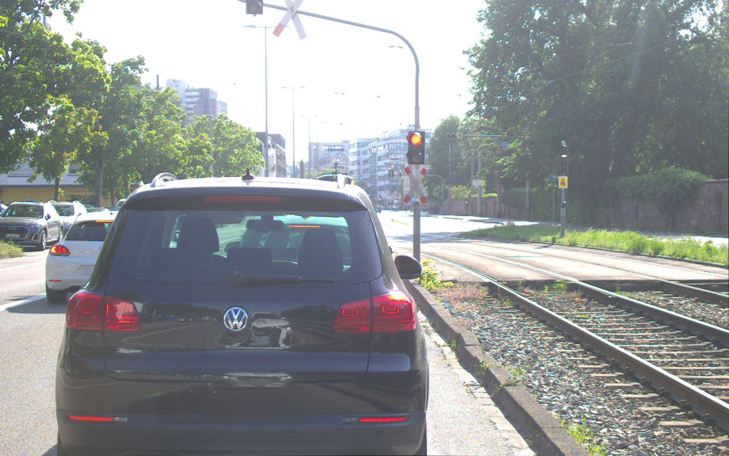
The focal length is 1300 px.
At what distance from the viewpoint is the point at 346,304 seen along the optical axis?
569 cm

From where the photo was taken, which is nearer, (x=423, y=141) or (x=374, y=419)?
(x=374, y=419)

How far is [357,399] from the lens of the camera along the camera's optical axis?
5.79 meters

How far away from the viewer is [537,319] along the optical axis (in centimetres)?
1739

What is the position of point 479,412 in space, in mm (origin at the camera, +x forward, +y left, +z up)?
(9828, -887, -1414)

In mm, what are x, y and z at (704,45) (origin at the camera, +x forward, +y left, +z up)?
(66575, -17501, 9025)

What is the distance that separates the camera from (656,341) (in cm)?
1478

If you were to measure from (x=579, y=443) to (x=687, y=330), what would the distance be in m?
8.47

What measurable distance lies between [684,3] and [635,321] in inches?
2094

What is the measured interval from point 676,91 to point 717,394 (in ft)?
186

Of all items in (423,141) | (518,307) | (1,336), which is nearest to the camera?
(1,336)

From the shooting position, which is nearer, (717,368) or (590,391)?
(590,391)

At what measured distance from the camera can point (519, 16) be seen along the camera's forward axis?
70.0 metres

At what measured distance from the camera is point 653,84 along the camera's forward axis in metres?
66.8

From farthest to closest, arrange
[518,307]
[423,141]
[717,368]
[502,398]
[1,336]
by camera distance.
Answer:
1. [423,141]
2. [518,307]
3. [1,336]
4. [717,368]
5. [502,398]

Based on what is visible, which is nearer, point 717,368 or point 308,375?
point 308,375

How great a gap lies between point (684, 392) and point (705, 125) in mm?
58023

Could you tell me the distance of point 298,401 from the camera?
5788mm

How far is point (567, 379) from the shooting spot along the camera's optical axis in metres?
11.5

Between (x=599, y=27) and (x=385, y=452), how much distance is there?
2573 inches

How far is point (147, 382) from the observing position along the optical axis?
19.2 feet

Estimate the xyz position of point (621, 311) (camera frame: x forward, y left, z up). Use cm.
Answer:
(1874, -374, -127)

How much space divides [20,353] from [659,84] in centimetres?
5703
